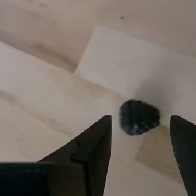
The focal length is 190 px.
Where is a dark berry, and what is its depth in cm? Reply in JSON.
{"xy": [138, 117], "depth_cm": 11.6}
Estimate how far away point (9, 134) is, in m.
0.155
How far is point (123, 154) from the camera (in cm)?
13.3
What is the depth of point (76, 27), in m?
0.154
